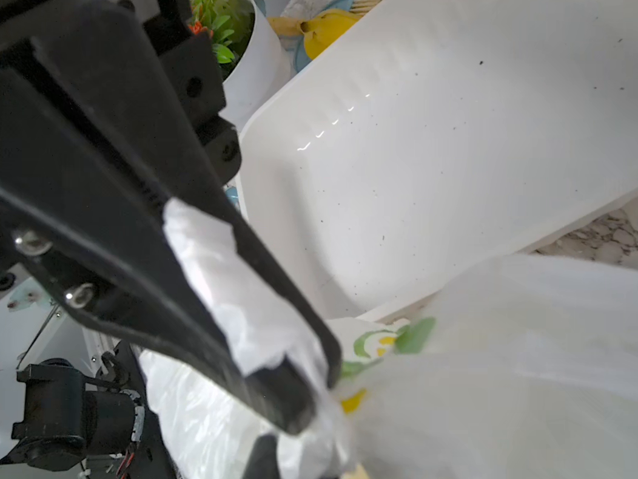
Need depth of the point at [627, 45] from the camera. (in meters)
roughly 0.327 m

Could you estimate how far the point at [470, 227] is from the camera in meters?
roughly 0.346 m

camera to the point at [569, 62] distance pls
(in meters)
roughly 0.346 m

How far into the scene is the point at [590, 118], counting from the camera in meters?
roughly 0.325 m

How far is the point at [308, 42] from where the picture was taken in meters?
roughly 0.489 m

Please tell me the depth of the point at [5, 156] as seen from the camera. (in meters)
roughly 0.056 m

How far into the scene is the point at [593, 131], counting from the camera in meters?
roughly 0.322 m

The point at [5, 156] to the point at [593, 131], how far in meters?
roughly 0.368 m

